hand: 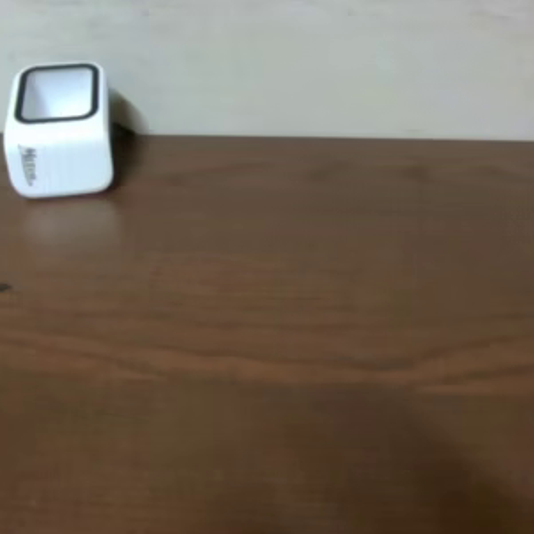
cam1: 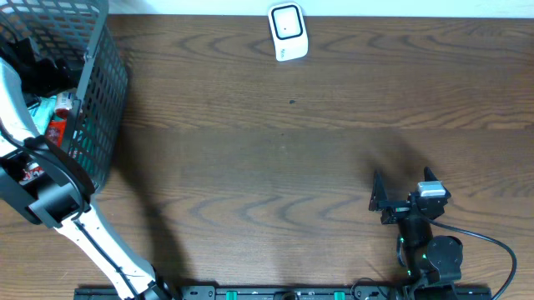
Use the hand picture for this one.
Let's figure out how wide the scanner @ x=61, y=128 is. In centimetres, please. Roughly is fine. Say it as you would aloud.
Nine centimetres.
